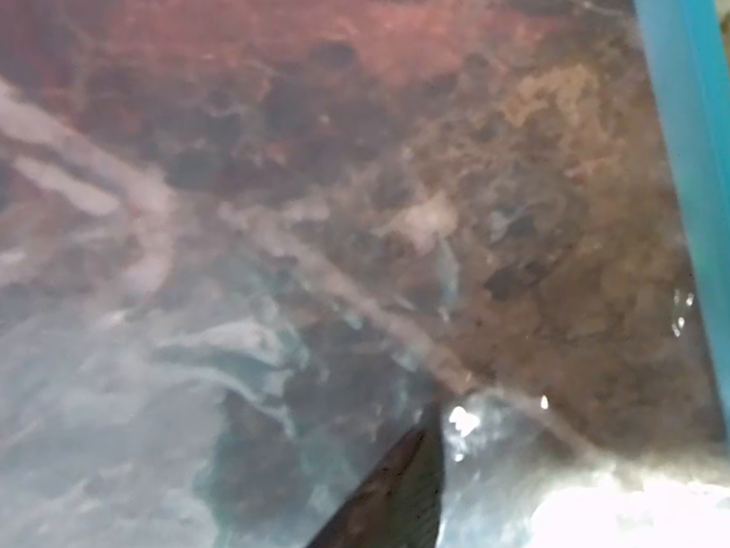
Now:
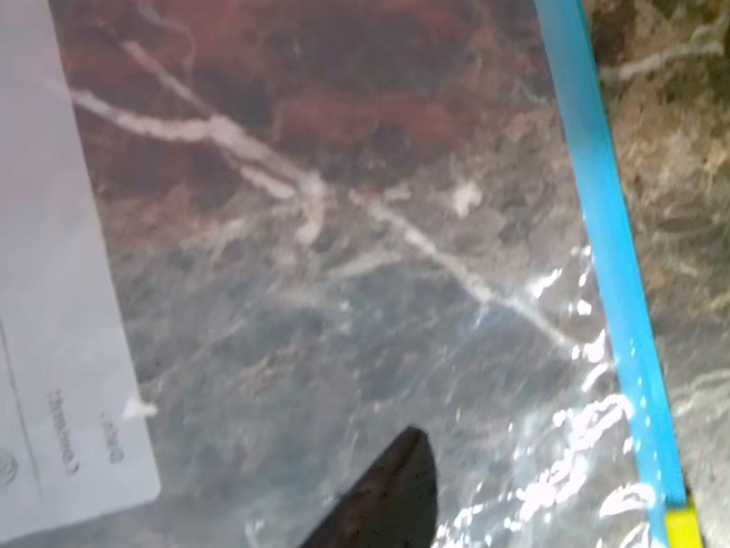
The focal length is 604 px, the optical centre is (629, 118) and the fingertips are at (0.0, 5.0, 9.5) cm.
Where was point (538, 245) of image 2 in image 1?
[554, 301]
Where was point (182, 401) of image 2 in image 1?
out of view
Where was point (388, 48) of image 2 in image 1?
out of view
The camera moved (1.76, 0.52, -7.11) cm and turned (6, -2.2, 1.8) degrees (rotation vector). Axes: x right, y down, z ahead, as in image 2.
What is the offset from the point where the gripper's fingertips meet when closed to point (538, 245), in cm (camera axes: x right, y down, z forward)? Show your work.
In image 1: (554, 301)
Lens distortion: small
With the camera's turn undone = (554, 301) rotated by (-6, 2.2, -1.8) degrees = (582, 374)
Parallax in y = 374 - 245 = 129 px
Pixels from centre = 374 - 118 = 256 px
Depth = (focal length · move down - pixels from centre · move ahead) / parallax = (604 · 0.52 - 256 · (-7.11)) / 129 = (314.08 - (-1820.16)) / 129 = 2134.24 / 129 = 16.5 cm
Right of the camera ≈ -2.5 cm
Down from the camera ≈ 3.3 cm
Offset = (right, down, depth) - fingertips = (-2.5, 3.3, 16.5) - (0.0, 5.0, 9.5) = (-2.5, -1.7, 7.0) cm
Would the fingertips close on that exact spot? no
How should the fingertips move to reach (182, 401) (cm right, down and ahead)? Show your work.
In image 1: out of view, so can't triangulate
Depth by eye ≈ 16.1 cm
Right of the camera ≈ -11.9 cm
Down from the camera ≈ 7.1 cm
Offset = (right, down, depth) - fingertips = (-11.9, 7.1, 16.1) - (0.0, 5.0, 9.5) = (-11.9, 2.1, 6.6) cm
Would the fingertips close on that exact spot? no
